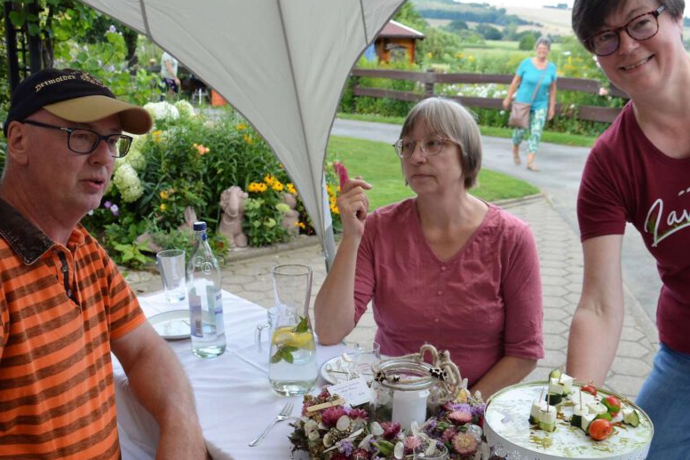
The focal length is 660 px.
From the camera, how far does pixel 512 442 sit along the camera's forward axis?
1206 millimetres

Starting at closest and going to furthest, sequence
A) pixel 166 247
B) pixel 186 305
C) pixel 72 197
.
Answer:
1. pixel 72 197
2. pixel 186 305
3. pixel 166 247

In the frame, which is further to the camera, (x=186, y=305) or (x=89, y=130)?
(x=186, y=305)

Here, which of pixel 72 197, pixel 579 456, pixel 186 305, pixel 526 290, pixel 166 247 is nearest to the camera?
pixel 579 456

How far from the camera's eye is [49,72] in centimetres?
172

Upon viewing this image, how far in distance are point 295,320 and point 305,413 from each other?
39 cm

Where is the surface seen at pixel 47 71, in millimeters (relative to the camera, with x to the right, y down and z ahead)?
(-737, -393, 1706)

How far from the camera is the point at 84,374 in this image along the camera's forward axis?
5.37 ft

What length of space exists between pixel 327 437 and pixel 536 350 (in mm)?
1015

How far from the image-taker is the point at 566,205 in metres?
7.95

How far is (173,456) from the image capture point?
162 centimetres

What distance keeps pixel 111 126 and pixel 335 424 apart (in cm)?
95

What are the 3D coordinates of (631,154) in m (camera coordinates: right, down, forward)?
(0.83, -0.22, 1.85)

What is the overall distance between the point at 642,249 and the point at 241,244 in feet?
12.9

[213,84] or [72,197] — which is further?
[213,84]

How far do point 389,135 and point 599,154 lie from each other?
11759 mm

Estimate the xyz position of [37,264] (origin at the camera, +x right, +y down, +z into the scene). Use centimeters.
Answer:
(-72, 8, 159)

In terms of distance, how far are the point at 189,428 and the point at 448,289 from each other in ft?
3.18

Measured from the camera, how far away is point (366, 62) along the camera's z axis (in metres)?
20.1

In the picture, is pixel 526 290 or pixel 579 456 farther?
pixel 526 290

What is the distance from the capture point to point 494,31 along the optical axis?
136ft

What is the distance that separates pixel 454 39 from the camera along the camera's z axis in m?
29.5

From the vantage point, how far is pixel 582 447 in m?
1.18
